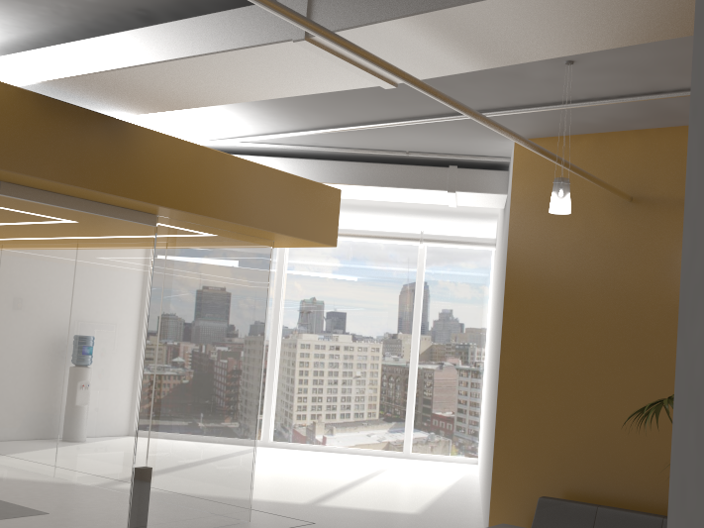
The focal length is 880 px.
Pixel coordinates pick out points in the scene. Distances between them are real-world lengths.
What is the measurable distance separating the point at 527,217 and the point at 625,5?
15.5 feet

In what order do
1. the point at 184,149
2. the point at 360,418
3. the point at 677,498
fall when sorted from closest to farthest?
the point at 677,498 < the point at 184,149 < the point at 360,418

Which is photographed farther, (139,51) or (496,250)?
(496,250)

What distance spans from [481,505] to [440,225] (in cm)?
578

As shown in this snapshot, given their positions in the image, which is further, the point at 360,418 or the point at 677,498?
the point at 360,418

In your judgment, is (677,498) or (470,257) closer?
(677,498)

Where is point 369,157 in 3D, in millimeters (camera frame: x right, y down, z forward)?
(229, -1344, 11120)

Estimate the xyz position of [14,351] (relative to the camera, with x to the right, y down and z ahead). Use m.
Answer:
(-2.95, 0.77, 7.88)

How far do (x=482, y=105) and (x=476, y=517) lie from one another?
18.6ft

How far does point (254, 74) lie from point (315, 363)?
38.4 ft

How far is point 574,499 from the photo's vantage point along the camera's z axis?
341 inches

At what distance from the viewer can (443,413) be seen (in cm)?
1734

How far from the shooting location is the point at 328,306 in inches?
704

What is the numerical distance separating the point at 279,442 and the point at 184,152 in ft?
33.1

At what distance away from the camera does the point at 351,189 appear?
1130 cm

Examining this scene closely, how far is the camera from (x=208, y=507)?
9657mm

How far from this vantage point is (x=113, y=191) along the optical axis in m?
8.09

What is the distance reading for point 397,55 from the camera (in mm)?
5853

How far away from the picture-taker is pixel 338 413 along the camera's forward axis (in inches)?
694

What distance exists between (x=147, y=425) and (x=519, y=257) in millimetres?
4258

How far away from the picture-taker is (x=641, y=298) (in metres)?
8.52

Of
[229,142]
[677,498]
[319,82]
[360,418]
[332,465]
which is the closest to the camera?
[677,498]

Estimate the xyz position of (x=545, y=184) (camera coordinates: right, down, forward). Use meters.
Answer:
(2.07, -0.85, 9.32)
